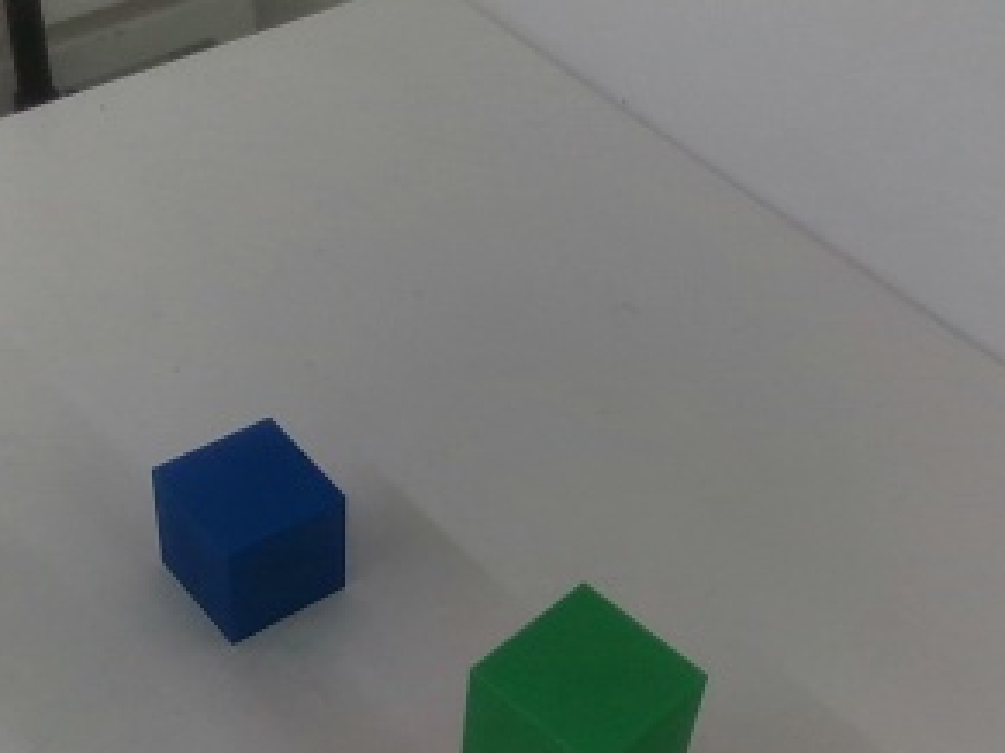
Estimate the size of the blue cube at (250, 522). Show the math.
Physical span: about 6.7 cm
Endpoints: (211, 447), (296, 610)
Span in pixels = sqrt((296 - 211)^2 + (610 - 447)^2) = 184 px
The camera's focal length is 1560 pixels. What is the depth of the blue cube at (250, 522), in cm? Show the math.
Depth = focal length * physical span / span in pixels = 1560 * 6.7 / 184 = 56.8 cm
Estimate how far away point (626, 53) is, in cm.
82.7
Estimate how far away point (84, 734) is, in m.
0.541
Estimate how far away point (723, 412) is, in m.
0.675
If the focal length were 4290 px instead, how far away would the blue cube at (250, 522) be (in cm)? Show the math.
Depth = focal length * physical span / span in pixels = 4290 * 6.7 / 184 = 156.2 cm
